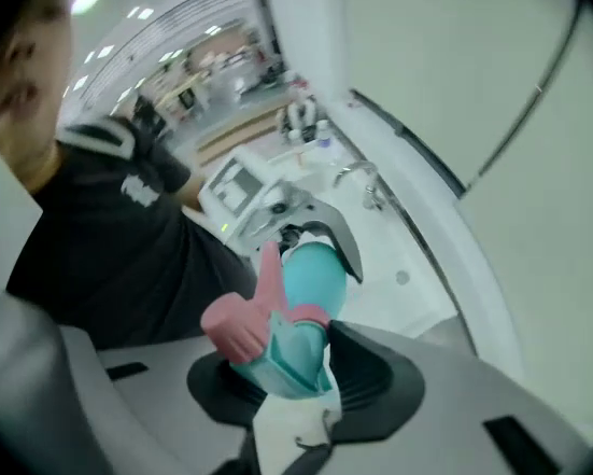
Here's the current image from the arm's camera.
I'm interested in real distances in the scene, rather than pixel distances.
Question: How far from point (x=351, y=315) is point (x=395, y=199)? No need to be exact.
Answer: approximately 130 cm

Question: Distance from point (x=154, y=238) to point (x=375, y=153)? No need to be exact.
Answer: approximately 174 cm

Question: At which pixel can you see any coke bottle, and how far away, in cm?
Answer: coke bottle not found

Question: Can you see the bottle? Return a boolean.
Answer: true

